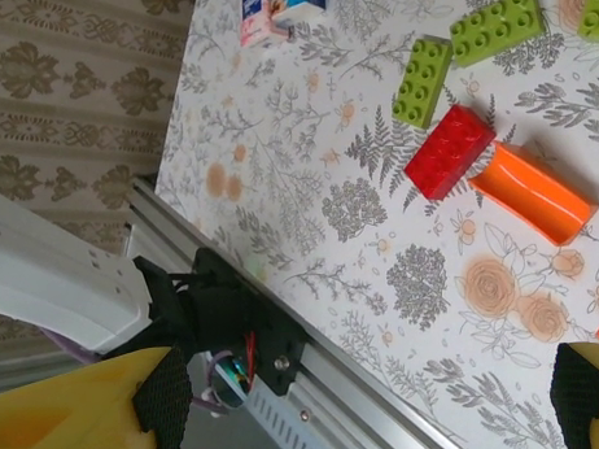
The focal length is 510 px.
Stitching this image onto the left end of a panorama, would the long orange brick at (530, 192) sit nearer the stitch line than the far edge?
yes

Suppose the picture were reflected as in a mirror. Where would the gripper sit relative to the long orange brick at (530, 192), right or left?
right

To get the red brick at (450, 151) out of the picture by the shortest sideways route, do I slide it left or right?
right

